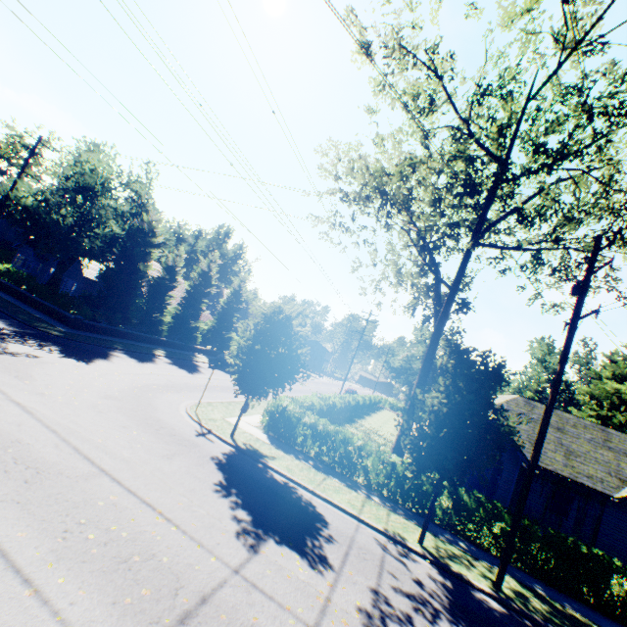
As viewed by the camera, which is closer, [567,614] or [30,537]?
[30,537]

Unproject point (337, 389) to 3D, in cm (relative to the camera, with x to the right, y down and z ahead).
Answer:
(488, 1543, 6372)

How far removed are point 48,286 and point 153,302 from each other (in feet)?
24.7

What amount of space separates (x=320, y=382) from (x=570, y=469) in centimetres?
4681

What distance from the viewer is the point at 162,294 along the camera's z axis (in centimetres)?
2914

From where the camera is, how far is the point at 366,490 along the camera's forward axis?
13477mm

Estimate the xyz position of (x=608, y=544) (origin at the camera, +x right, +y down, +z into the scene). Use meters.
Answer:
(17.45, 13.63, 18.52)

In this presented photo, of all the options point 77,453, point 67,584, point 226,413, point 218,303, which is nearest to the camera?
point 67,584

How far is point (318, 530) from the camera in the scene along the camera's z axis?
29.6 feet

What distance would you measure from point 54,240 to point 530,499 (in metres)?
37.4

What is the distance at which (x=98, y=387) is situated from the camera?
42.9ft

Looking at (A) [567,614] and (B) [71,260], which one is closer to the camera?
(A) [567,614]

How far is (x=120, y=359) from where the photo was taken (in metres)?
19.2

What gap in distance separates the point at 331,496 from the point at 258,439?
4.42m

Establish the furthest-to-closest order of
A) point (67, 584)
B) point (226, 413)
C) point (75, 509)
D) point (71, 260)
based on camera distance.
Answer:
point (71, 260) → point (226, 413) → point (75, 509) → point (67, 584)

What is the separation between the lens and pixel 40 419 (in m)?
8.91

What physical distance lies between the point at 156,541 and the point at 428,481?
10.8 meters

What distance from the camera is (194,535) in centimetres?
683

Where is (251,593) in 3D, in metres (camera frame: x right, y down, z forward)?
(-1.17, 5.28, 5.92)

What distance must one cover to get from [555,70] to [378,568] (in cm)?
1728

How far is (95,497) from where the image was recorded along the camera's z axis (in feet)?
22.3

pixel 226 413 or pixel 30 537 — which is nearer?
pixel 30 537

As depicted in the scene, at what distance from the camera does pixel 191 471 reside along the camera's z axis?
9430mm
